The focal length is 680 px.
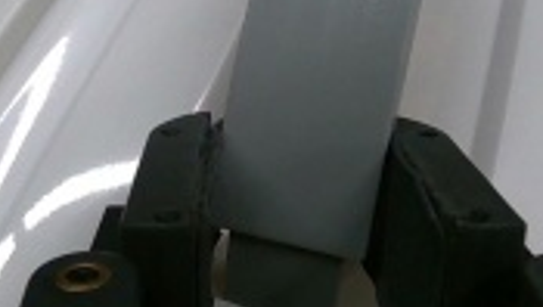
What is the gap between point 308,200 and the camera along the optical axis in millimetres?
112

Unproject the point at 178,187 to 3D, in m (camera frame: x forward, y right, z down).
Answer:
(0.085, -0.012, 0.004)

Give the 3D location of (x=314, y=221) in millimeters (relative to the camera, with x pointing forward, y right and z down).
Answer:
(111, 7, 11)

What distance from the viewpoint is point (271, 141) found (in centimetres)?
11.5

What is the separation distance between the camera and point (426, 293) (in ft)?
0.272

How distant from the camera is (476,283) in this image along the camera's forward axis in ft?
0.258

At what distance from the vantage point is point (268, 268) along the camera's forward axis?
117mm

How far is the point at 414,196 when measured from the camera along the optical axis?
8.8 centimetres

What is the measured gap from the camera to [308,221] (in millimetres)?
111

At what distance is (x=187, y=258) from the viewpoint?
3.02 inches

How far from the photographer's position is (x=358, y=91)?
0.371ft
